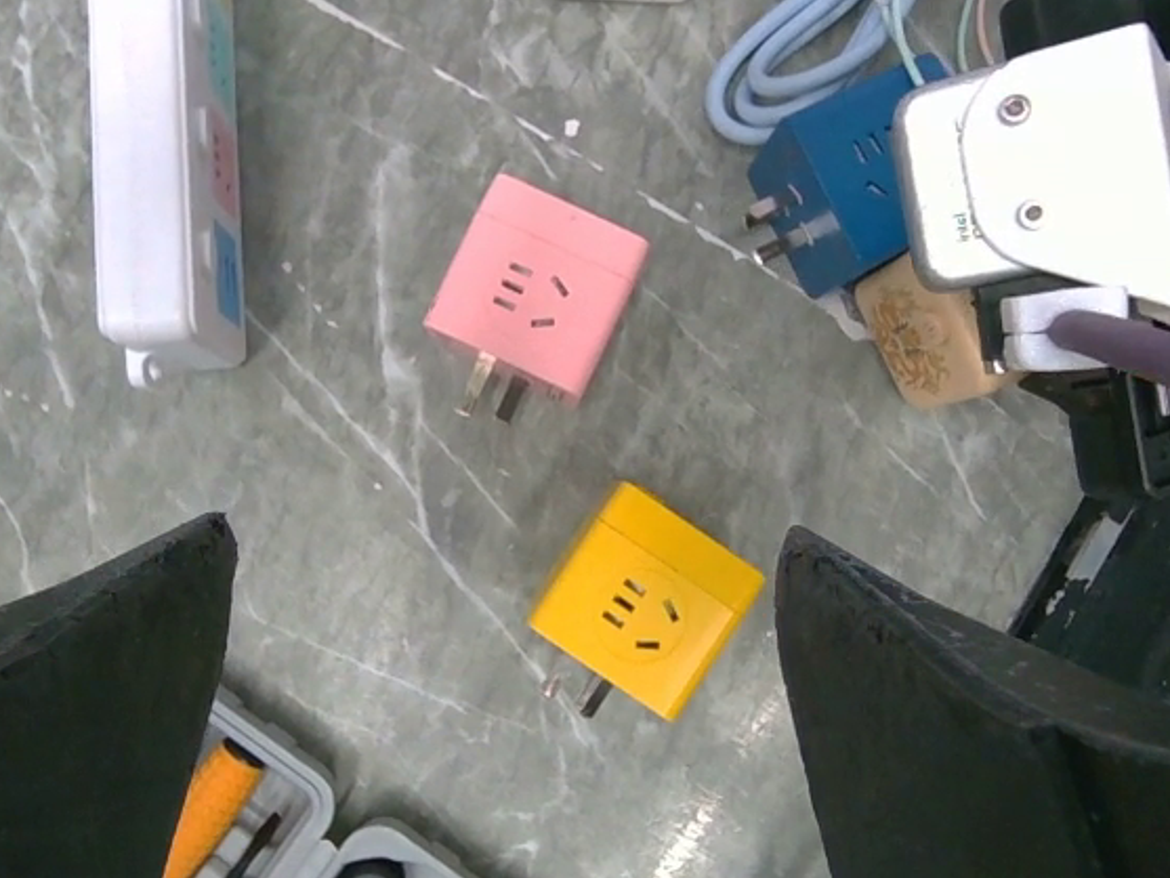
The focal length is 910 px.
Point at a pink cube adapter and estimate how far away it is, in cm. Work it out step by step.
Pixel: (536, 288)
Edges: (446, 274), (605, 350)
Apparent size = √((605 - 446)² + (350 - 274)²) = 176 px
True size ≈ 5.9 cm
Distance = focal length · true size / apparent size = 910 · 5.9 / 176 = 30.5 cm
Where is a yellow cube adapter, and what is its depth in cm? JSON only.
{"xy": [645, 597], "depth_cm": 30.0}
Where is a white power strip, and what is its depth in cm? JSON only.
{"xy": [162, 135], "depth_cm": 28.8}
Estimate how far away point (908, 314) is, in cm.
33.0
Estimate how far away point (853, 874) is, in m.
0.109
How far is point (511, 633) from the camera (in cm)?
35.7
